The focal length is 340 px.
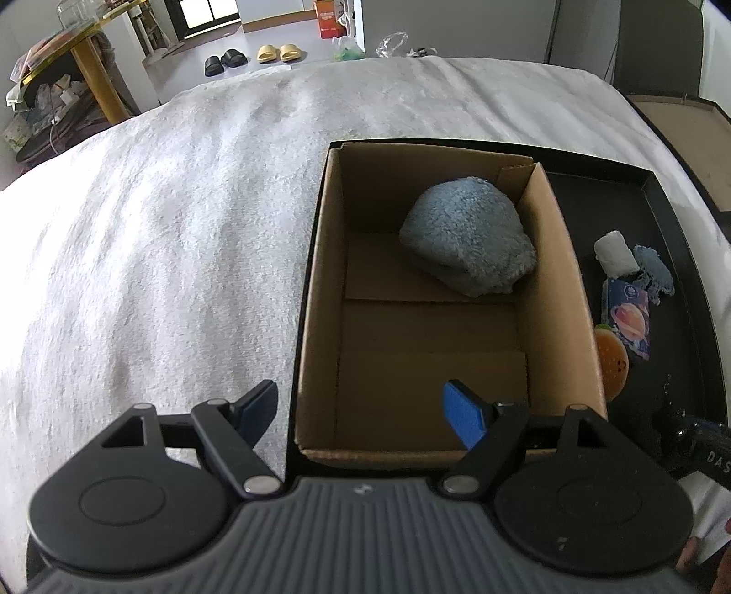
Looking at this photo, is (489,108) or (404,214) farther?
(489,108)

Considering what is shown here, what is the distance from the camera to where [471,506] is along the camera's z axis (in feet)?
0.17

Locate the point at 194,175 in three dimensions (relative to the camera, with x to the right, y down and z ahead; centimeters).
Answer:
(-21.6, -16.4, 37.6)

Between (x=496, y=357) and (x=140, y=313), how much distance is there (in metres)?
0.32

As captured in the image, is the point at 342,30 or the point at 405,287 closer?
the point at 405,287

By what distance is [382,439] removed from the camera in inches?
8.21

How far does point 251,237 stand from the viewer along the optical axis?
0.31 metres

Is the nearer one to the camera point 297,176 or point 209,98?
point 297,176

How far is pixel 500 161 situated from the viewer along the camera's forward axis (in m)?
0.21

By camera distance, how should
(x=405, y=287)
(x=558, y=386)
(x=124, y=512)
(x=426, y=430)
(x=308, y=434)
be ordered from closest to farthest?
1. (x=124, y=512)
2. (x=308, y=434)
3. (x=558, y=386)
4. (x=426, y=430)
5. (x=405, y=287)

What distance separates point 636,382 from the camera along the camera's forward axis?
213mm

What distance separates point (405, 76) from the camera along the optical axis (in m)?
0.45

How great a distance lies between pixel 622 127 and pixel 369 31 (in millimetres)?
1142

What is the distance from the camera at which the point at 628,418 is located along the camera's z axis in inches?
7.95

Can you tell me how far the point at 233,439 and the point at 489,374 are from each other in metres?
0.19

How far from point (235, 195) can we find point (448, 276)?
0.25 m

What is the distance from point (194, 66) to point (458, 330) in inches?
93.64

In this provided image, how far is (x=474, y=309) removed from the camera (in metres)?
0.24

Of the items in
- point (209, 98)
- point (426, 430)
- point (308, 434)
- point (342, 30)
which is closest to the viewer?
point (308, 434)

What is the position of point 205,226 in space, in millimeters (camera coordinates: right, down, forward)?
(-165, -80, 323)

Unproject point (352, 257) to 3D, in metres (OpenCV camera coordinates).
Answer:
(-0.008, -0.036, 0.269)

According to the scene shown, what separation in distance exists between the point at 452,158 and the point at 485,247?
6.7cm

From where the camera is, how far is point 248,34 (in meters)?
1.75
